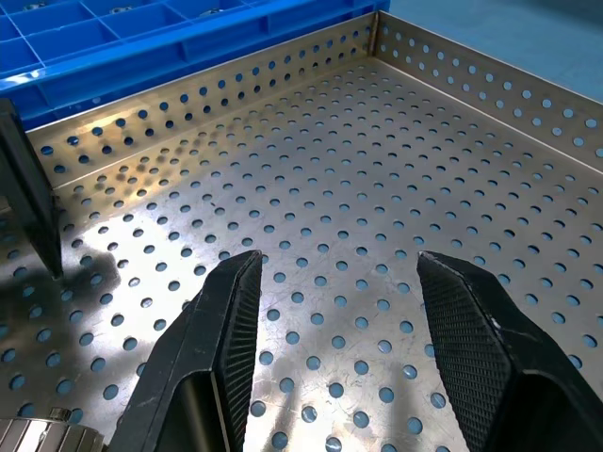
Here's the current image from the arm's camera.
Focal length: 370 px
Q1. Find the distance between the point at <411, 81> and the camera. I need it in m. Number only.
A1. 0.316

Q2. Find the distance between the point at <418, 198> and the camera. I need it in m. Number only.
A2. 0.230

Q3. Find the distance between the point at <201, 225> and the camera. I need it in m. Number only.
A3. 0.219

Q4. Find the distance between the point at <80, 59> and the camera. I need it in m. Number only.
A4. 0.215

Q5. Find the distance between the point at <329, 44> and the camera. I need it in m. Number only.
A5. 0.307

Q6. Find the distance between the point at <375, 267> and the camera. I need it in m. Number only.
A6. 0.198

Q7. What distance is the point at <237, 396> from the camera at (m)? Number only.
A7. 0.070

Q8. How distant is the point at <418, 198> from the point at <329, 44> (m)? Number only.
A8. 0.164

